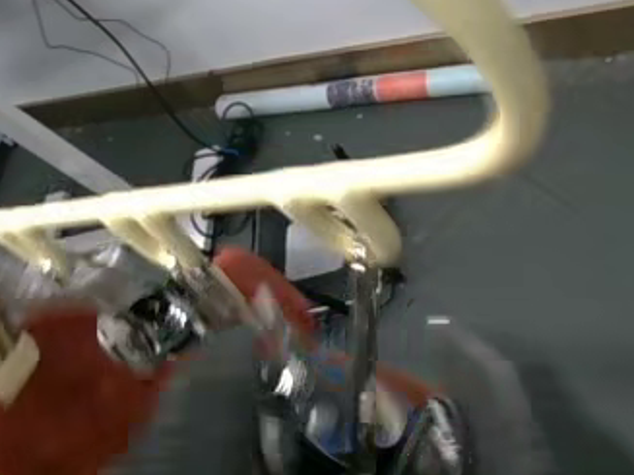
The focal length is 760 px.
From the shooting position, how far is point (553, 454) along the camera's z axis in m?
0.07

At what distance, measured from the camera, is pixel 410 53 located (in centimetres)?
123.9

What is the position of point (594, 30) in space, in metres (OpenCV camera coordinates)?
(0.379, -0.283, 1.060)

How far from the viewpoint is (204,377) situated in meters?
0.08

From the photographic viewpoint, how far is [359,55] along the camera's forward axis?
1.28 metres

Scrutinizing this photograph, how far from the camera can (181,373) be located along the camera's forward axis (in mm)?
86

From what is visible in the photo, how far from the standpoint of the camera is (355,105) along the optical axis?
1290 mm

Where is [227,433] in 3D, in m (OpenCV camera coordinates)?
(-0.009, 0.020, 0.076)

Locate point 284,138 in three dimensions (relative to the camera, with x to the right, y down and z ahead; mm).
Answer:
(-60, -174, 1358)

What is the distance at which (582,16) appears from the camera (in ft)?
3.43

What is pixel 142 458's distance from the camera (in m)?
0.07

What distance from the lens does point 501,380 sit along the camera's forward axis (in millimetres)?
85
